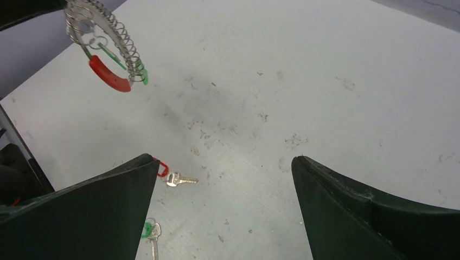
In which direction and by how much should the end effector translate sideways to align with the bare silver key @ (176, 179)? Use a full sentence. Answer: For the fingers to line up with the bare silver key @ (176, 179), the hand should shift 8.4 cm left.
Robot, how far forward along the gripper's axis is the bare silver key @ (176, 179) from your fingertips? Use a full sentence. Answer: Along where the gripper points, the separation between its tips and the bare silver key @ (176, 179) is 10.9 cm.
